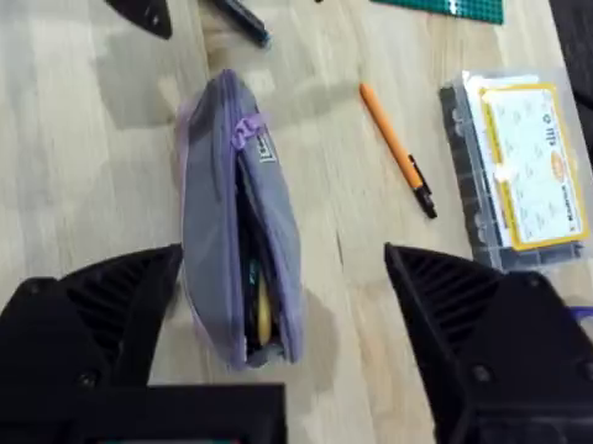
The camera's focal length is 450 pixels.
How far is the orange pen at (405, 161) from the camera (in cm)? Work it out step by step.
Physical span ≈ 14.6 cm
Edges: (363, 82), (435, 217)
Apparent span = sqrt((435 - 363)^2 + (217 - 82)^2) = 153 px
Depth = focal length * physical span / apparent span = 450 * 14.6 / 153 = 42.9 cm
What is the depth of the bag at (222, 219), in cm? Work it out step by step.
Physical span ≈ 7.8 cm
Edges: (181, 222), (293, 216)
Apparent span = sqrt((293 - 181)^2 + (222 - 216)^2) = 112 px
Depth = focal length * physical span / apparent span = 450 * 7.8 / 112 = 31.3 cm
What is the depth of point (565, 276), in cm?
46.8
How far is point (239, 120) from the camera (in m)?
0.30
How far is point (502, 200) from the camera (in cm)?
41.6
